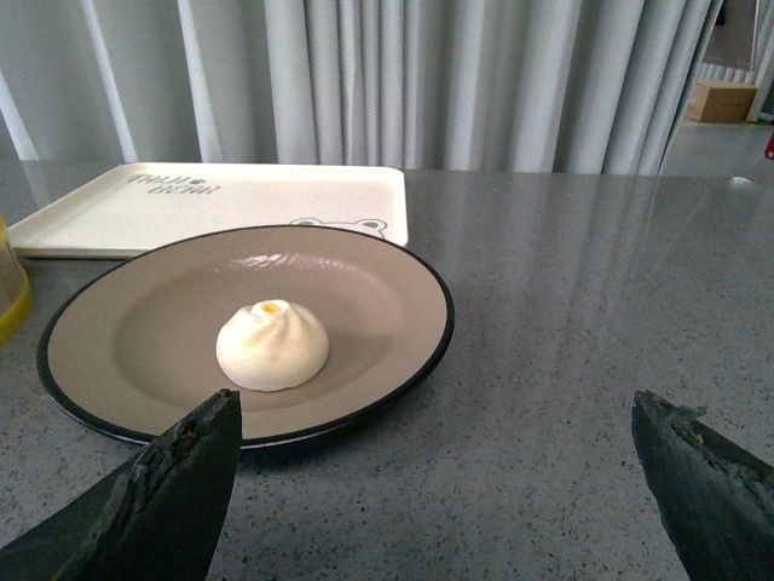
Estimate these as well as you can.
Q: What distance along the pointing axis separates the jaws from the plate at (127,363)? Give it in inches.
A: Approx. 5.0in.
Q: Which way is the plate at (127,363) from the gripper, left or right?
A: Left.
